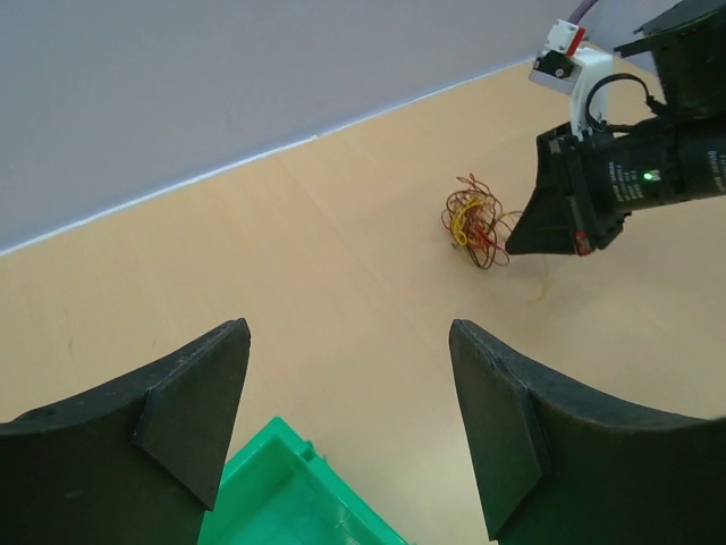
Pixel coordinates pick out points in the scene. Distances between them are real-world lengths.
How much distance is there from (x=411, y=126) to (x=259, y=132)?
8.21 inches

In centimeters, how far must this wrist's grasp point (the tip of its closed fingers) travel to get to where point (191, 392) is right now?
6.0

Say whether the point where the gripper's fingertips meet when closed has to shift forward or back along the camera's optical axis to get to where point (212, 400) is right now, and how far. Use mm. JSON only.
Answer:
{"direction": "back", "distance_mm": 34}

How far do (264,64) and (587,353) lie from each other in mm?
462

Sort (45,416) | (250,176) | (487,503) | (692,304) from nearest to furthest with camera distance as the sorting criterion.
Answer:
(45,416) < (487,503) < (692,304) < (250,176)

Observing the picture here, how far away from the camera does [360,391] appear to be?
0.388m

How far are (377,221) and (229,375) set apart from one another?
39.4 cm

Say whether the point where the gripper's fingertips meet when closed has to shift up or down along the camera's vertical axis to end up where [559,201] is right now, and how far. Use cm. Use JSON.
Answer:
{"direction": "up", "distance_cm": 7.7}

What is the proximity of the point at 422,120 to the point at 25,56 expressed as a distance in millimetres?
450

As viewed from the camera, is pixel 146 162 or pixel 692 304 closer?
pixel 692 304

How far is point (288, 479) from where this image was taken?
339mm

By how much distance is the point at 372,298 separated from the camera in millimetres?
446

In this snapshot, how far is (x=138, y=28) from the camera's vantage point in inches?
16.45

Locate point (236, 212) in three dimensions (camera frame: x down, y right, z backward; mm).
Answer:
(-77, -152, -520)

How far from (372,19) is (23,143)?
16.06 inches

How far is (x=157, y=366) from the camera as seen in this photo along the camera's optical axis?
102 mm

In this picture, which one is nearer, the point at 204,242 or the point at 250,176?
the point at 204,242

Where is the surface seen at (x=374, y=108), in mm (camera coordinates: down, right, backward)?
(-246, 13, -639)

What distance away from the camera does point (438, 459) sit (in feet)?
1.156

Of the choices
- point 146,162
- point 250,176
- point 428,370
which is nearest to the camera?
point 428,370

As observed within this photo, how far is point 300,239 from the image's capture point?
0.495 metres

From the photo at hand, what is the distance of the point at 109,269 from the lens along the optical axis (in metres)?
0.471

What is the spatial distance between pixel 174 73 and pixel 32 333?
0.976 ft

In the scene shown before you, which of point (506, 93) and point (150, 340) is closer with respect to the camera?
point (150, 340)

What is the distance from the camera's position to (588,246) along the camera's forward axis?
1.104 feet

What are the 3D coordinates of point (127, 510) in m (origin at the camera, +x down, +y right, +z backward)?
(0.040, -0.041, -0.076)

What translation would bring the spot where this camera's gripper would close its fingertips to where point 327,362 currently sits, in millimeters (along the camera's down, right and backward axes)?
(60, -30, -255)
